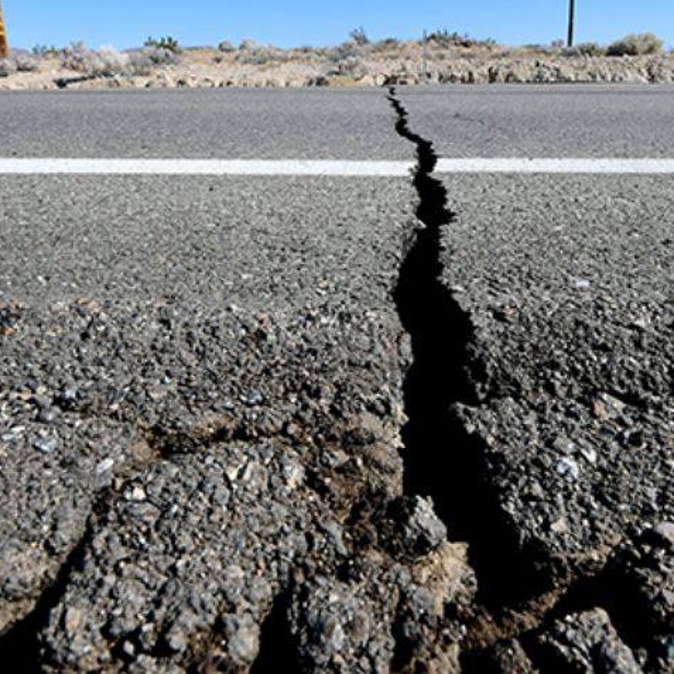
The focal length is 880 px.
Query: Report the depth value at pixel (91, 558). Measure in m. Round it. Digits only.
Result: 1.3
Query: How much distance separates the camera from the deep fissure in asphalt @ (448, 390) in m? Round it. Digits only.
Result: 1.5
Query: How far is it from pixel (158, 558) over to the deep fissure in asphalt @ (448, 390) in m? Round it. Digits only.
Result: 0.5
